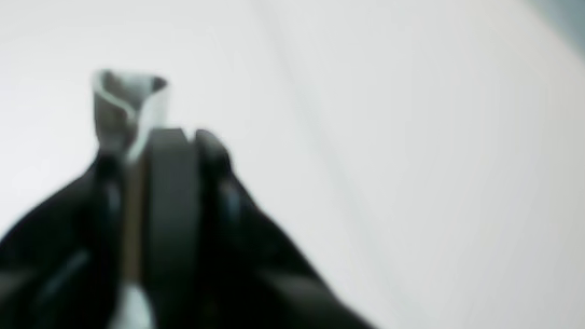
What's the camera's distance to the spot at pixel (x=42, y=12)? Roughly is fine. 23 centimetres
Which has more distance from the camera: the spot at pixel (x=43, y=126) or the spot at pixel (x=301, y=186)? the spot at pixel (x=301, y=186)
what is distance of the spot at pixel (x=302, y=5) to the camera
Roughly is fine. 33 centimetres
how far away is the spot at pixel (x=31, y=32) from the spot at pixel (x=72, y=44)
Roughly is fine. 2 centimetres
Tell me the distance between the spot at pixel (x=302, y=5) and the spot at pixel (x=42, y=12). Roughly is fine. 15 centimetres
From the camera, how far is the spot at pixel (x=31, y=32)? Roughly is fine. 23 centimetres
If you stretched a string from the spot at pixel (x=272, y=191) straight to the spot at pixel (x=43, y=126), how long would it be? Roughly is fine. 11 centimetres
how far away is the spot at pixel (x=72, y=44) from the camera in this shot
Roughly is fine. 24 centimetres
